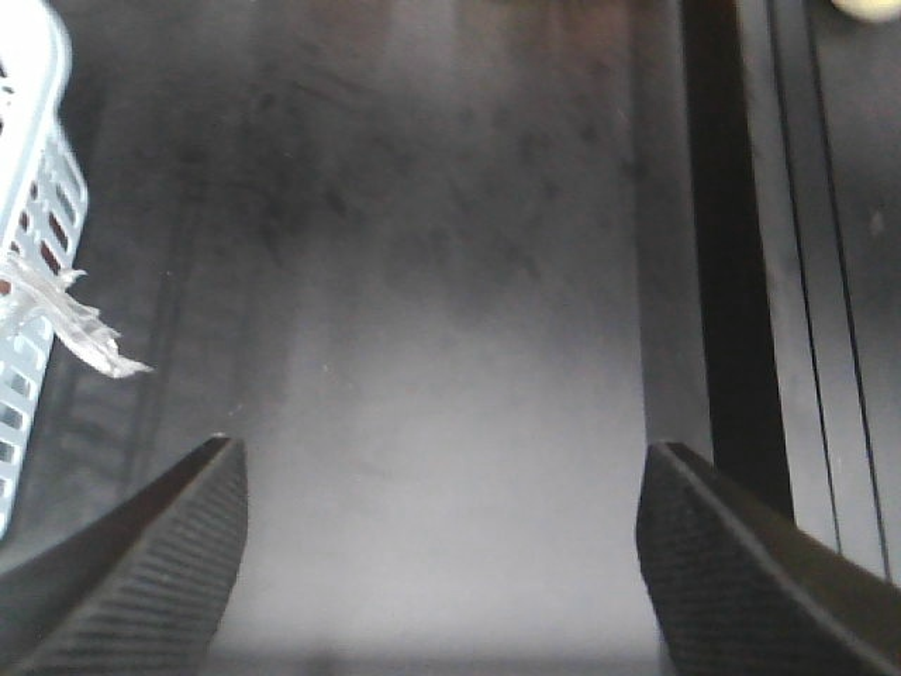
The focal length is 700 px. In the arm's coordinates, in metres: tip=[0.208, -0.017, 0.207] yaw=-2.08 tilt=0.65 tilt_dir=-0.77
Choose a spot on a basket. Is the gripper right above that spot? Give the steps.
Basket: at (26, 175)
Spot straight below the gripper: (338, 493)
Error right in the image: about -0.139 m
Error up in the image: about 0.123 m
Image right, in the arm's axes = (cos(yaw), sin(yaw)) = (cos(-2.08), sin(-2.08)) = (-0.487, -0.873)
Image up, in the arm's axes = (-sin(yaw), cos(yaw)) = (0.873, -0.487)
Move = error right * image right + error up * image up = -0.139 * (-0.487, -0.873) + 0.123 * (0.873, -0.487) = (0.175, 0.061) m
Target = tip + move = (0.208, -0.017) + (0.175, 0.061) = (0.383, 0.044) m
Distance to move = sqrt(0.175^2 + 0.061^2) = 0.185 m
Lined up (within 0.02 m)? 0.185 >= 0.02, so no
